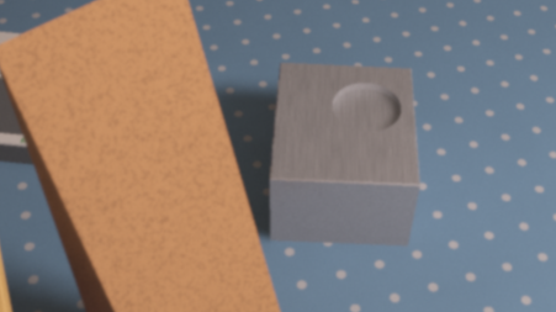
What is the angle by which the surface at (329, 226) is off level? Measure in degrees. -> 90
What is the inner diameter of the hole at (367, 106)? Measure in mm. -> 29
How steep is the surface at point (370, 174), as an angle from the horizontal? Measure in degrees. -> 0
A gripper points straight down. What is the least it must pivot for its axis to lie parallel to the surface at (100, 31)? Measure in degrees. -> 18
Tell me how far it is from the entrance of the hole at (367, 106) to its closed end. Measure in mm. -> 3
